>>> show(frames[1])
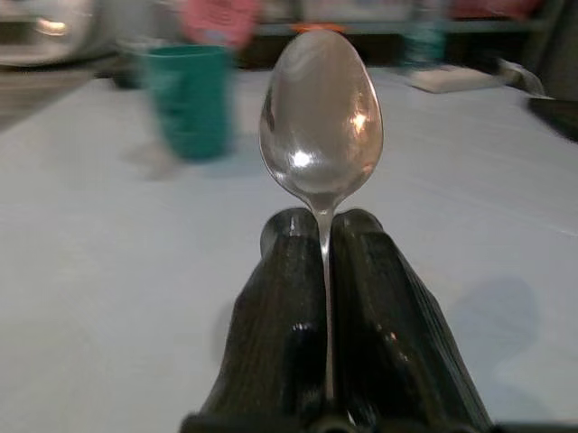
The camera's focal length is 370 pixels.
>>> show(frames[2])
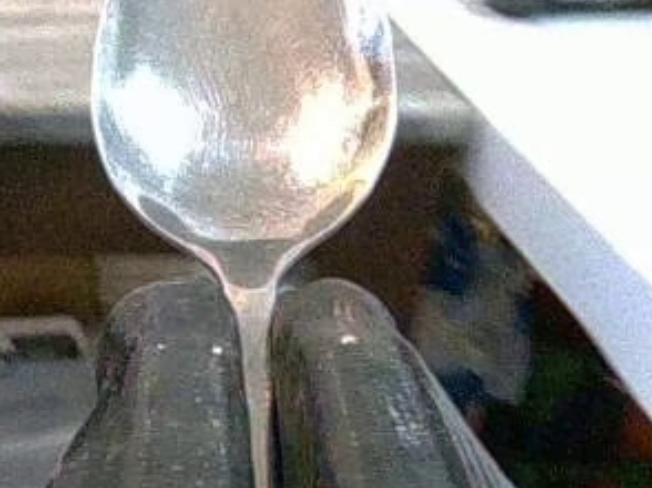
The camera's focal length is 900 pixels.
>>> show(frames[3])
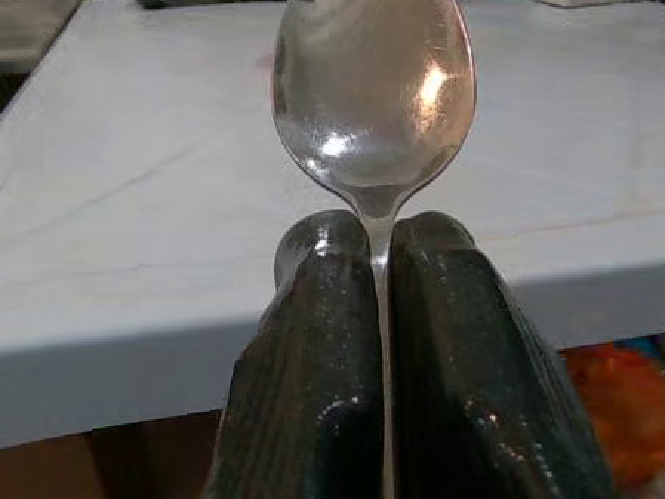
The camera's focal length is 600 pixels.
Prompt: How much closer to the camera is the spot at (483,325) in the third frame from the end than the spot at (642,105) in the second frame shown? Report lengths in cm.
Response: 28.9 centimetres

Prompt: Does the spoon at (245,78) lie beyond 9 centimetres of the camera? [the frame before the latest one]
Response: yes

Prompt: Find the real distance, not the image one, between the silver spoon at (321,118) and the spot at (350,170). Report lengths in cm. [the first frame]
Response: 1.9 centimetres

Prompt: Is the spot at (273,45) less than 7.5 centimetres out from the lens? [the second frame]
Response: no

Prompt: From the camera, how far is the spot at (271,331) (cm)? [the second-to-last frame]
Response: 10.2 centimetres

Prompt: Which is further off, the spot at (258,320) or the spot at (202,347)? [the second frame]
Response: the spot at (258,320)

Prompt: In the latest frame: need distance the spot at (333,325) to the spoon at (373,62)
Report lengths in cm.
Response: 6.5 centimetres

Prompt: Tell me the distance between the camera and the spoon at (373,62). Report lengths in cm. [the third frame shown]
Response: 11.3 centimetres

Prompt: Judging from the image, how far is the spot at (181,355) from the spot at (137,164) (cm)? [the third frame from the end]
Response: 23.1 centimetres

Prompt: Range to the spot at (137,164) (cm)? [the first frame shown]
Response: 35.2 centimetres

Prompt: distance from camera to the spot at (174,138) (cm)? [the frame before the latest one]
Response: 11.4 centimetres

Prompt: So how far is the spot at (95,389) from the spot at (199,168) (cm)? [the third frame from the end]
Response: 22.1 centimetres

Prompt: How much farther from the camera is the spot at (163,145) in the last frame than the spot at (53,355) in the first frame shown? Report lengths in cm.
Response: 17.5 centimetres

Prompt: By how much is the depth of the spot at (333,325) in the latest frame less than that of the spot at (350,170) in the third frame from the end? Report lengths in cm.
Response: 4.8 centimetres

